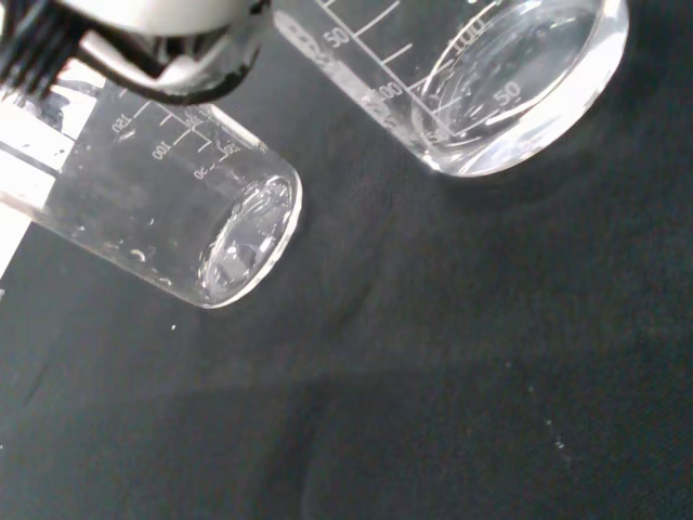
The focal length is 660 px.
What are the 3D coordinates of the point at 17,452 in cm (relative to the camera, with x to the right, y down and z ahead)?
(-15.1, 8.7, 30.4)

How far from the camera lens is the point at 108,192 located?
20.0cm

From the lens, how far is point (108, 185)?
20.0 centimetres

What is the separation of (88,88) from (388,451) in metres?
0.129

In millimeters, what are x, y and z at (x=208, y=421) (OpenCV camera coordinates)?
(-43, 49, 200)

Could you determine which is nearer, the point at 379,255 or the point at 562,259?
the point at 562,259

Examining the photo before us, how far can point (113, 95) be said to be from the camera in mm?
191

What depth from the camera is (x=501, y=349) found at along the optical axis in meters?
0.134

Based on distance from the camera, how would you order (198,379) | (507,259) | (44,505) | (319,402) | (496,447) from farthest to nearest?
(44,505)
(198,379)
(319,402)
(507,259)
(496,447)

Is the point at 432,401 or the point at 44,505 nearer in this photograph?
the point at 432,401

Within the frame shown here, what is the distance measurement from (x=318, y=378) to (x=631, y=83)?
10.2 centimetres

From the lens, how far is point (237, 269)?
0.728 feet

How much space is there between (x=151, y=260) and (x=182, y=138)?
0.041 m

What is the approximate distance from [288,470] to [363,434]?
2.5cm

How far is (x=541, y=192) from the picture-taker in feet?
0.487

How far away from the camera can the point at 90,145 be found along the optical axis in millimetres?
192

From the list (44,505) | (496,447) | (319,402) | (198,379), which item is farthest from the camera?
(44,505)

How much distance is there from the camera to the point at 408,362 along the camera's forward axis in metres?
0.152

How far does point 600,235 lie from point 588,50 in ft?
0.142

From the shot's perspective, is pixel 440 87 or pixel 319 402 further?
pixel 319 402

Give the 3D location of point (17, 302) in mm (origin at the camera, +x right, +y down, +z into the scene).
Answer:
(-222, 28, 446)

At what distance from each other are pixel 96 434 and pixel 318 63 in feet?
0.577

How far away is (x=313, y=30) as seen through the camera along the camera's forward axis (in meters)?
0.136
